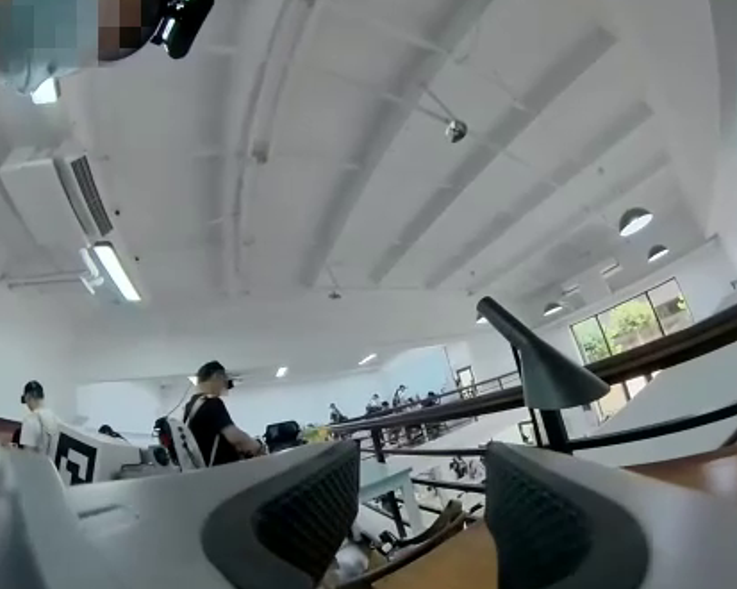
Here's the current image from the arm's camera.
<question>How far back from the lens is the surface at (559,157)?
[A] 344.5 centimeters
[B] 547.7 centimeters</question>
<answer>A</answer>
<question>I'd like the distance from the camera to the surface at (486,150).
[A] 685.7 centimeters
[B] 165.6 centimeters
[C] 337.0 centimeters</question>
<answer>C</answer>
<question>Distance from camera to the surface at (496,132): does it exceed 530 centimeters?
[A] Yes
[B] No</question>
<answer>B</answer>
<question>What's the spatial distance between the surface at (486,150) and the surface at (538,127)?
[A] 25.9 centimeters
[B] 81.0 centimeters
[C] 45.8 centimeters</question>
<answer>B</answer>
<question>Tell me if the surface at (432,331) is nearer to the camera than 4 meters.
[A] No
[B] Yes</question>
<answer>A</answer>
